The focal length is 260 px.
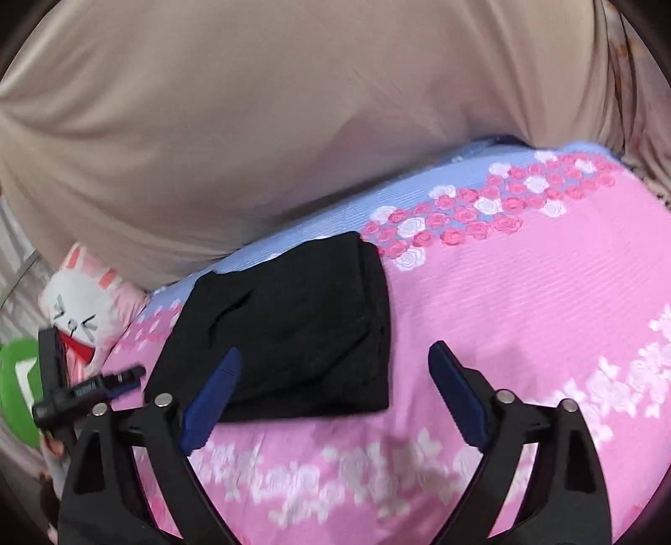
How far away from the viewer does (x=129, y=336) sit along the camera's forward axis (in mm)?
573

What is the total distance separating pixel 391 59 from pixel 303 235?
0.988 ft

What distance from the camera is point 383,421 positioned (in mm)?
172

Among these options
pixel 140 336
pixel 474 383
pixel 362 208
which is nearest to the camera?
pixel 474 383

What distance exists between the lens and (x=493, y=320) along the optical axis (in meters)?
0.183

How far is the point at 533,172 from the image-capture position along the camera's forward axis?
0.257m

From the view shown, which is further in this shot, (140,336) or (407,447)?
(140,336)

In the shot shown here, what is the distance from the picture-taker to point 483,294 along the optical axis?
0.204m

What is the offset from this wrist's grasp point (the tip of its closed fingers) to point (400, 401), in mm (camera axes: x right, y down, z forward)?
(52, 64, 48)

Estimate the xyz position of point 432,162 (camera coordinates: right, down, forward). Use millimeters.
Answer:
(161, -179, 364)

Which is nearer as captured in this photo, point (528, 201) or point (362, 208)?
point (528, 201)

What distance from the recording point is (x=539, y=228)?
0.211m

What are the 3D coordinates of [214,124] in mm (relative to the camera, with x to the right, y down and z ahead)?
(-143, -180, 251)

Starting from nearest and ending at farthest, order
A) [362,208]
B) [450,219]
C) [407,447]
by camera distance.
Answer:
[407,447], [450,219], [362,208]

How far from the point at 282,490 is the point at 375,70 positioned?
0.430 m

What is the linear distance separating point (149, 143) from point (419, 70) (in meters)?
0.360

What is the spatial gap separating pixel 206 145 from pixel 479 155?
403 mm

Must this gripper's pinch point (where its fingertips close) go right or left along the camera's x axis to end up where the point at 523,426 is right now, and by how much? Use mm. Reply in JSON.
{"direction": "right", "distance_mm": 57}

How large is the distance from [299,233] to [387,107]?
0.818ft

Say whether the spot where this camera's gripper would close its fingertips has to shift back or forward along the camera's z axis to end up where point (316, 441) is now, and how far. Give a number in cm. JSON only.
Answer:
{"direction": "forward", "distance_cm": 5.3}

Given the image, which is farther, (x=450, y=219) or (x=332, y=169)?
(x=332, y=169)

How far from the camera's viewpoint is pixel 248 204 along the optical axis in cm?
37.2

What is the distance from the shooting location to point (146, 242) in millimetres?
441

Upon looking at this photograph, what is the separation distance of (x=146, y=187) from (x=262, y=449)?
39.4 cm

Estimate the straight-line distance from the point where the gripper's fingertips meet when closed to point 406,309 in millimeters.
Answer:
130

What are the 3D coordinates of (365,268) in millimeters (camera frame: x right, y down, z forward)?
(36, -4, 276)

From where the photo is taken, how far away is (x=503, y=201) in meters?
0.261
